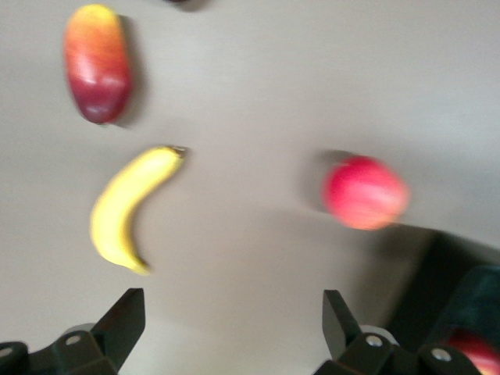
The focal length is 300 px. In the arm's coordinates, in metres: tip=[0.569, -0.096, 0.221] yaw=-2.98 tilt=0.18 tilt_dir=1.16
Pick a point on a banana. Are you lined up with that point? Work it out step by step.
Banana: at (127, 208)
Where the gripper would land: (262, 196)
Offset right in the image ≈ -0.167 m
Offset up in the image ≈ -0.010 m
Image right, in the arm's axes = (cos(yaw), sin(yaw)) = (cos(-2.98), sin(-2.98)) = (-0.987, -0.161)
Image up, in the arm's axes = (-sin(yaw), cos(yaw)) = (0.161, -0.987)
Move = offset right × image right + offset up × image up = -0.167 × (-0.987, -0.161) + (-0.010) × (0.161, -0.987) = (0.163, 0.037) m
Goal = tip + move = (0.569, -0.096) + (0.163, 0.037) = (0.732, -0.059) m
Length of the move = √(0.163² + 0.037²) = 0.167 m
Lined up (within 0.02 m)? 0.167 ≥ 0.02, so no
